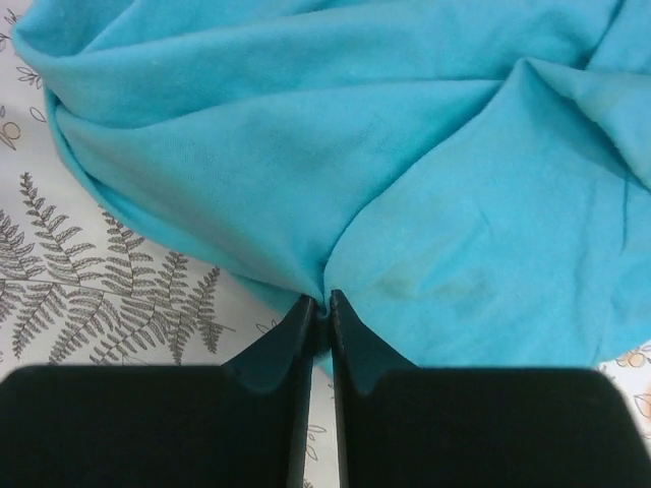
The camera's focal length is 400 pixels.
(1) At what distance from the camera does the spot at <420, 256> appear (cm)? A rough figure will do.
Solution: Approximately 17 cm
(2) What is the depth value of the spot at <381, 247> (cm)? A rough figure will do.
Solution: Approximately 17 cm
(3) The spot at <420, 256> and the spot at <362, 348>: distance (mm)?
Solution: Approximately 87 mm
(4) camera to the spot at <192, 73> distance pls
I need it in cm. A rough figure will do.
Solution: Approximately 15 cm
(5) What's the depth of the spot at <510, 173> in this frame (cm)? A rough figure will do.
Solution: Approximately 17 cm
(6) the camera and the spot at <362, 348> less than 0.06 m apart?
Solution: No
